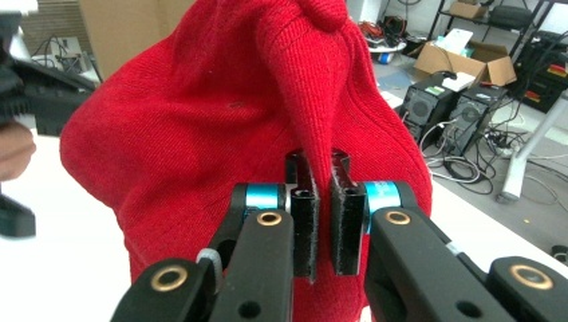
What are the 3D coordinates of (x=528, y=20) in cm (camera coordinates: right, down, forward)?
(188.4, -107.5, 223.0)

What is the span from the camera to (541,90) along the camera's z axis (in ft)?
7.223

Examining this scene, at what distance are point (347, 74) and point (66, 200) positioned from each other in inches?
15.52

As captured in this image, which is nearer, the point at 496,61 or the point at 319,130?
the point at 319,130

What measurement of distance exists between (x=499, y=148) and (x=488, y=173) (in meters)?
0.293

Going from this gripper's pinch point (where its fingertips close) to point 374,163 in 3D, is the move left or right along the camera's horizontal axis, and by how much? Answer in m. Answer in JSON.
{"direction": "right", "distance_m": 0.029}

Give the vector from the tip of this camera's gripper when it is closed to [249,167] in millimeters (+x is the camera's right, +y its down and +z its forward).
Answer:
(-24, -4, 20)

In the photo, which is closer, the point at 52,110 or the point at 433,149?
the point at 52,110

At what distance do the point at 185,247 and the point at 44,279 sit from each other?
0.890 ft

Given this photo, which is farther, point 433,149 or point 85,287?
point 433,149

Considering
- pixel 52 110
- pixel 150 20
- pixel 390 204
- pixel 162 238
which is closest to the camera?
pixel 390 204

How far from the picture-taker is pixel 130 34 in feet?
5.522

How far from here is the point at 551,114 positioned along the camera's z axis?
1.390 meters

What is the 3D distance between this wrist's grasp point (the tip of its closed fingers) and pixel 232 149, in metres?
0.040

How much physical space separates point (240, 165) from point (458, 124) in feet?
5.764

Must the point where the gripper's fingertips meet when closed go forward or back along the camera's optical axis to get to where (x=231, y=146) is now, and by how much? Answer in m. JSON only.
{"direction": "forward", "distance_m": 0.021}

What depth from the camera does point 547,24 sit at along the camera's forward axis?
226.5 centimetres

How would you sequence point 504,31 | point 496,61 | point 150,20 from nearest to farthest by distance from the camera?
point 150,20 → point 496,61 → point 504,31

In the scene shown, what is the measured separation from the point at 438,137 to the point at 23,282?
182.2 cm

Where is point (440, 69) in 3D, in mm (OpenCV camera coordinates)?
(1291, -754, 2391)

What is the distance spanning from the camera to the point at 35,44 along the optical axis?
1.837m

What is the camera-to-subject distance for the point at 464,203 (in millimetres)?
445

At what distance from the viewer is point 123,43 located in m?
1.707

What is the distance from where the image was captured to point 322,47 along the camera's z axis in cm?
9.9

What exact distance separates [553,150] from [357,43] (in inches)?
92.45

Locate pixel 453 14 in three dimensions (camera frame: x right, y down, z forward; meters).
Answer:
(1.558, -1.343, 2.653)

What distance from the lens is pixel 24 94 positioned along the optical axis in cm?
19.0
